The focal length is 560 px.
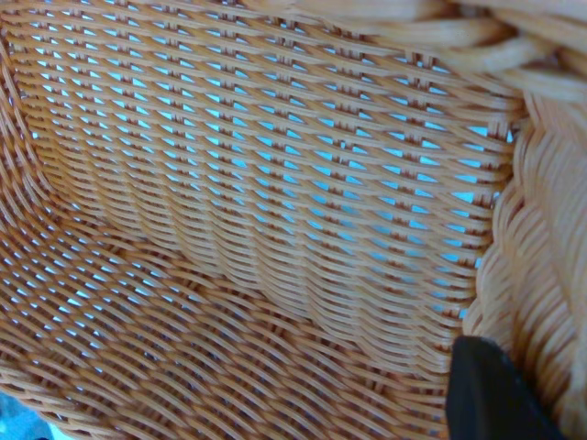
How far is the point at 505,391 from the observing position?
0.099 meters

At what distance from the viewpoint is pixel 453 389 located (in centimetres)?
12.1

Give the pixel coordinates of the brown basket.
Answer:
(229,202)

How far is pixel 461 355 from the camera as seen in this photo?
0.381ft

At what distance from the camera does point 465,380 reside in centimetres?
10.8
